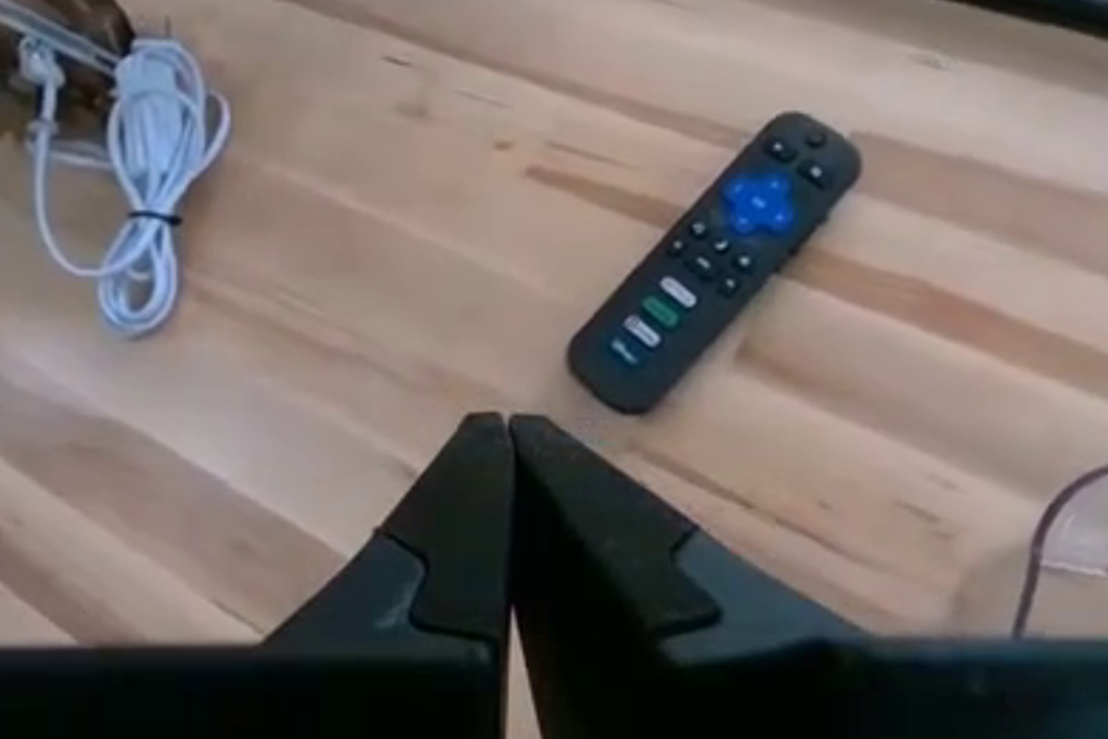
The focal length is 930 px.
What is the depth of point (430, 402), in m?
0.388
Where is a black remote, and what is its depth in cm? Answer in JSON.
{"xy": [762, 208], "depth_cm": 35.8}
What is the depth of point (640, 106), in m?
0.409
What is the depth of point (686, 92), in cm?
40.6
